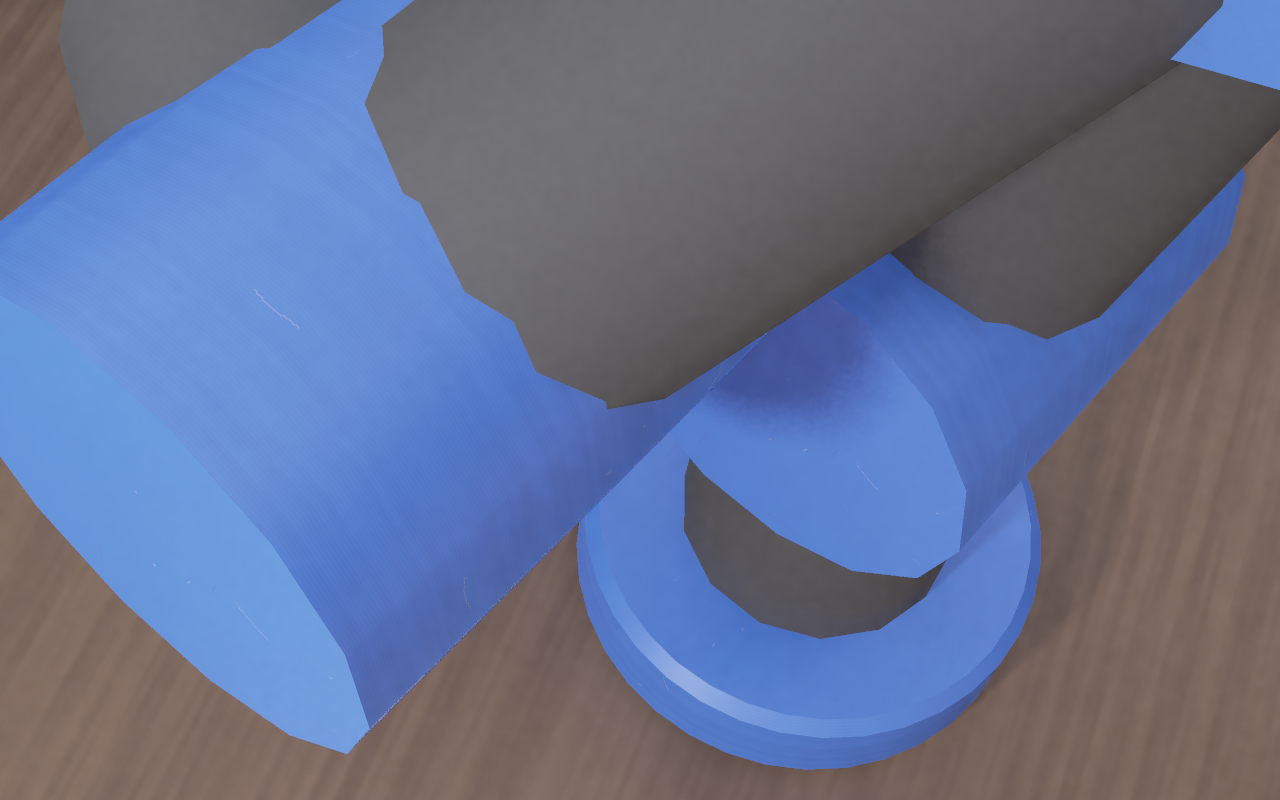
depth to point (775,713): 59.0 cm
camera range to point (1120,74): 31.4 cm
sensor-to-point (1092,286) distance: 43.0 cm
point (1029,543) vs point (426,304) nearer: point (426,304)
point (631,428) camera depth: 35.8 cm
